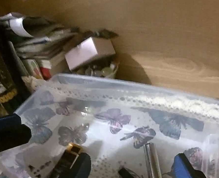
* **shallower of the spot at pixel <199, 175> and the spot at pixel <218, 74>:** spot at pixel <199, 175>
* **shallower of the spot at pixel <65, 98> and the spot at pixel <205, 113>:** spot at pixel <205, 113>
* **shallower of the spot at pixel <134, 147> and the spot at pixel <187, 83>:** spot at pixel <134, 147>
* **depth to the spot at pixel <192, 62> (cm):** 25.6
* **line length the spot at pixel <65, 98> to the spot at pixel <205, 113> (cm):** 23.7
